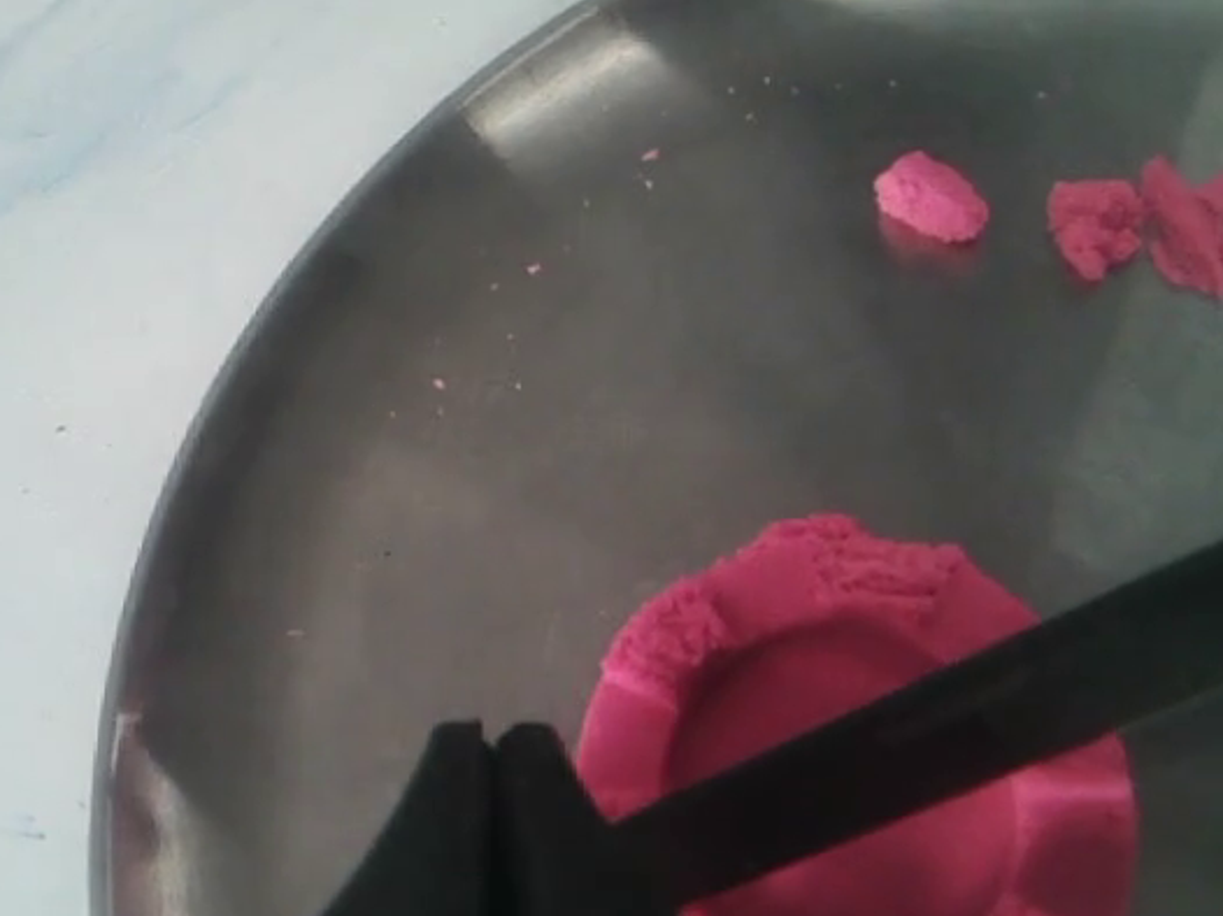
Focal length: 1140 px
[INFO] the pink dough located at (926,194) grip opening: 1 centimeter.
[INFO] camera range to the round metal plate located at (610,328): 19 centimeters.
